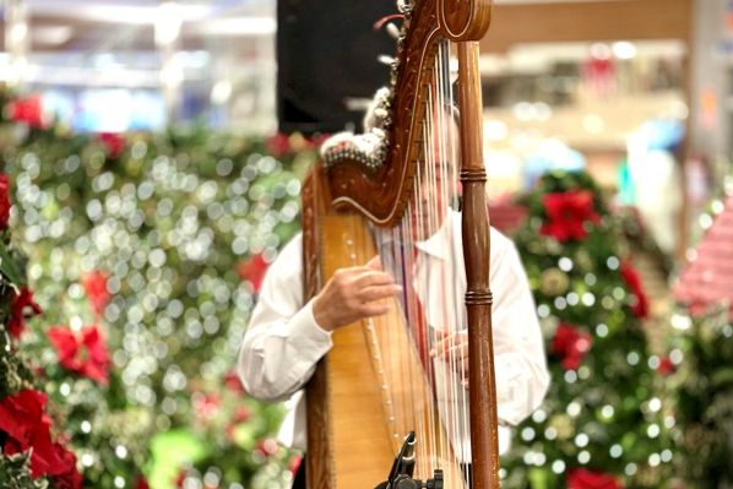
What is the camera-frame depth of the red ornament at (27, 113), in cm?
610.2
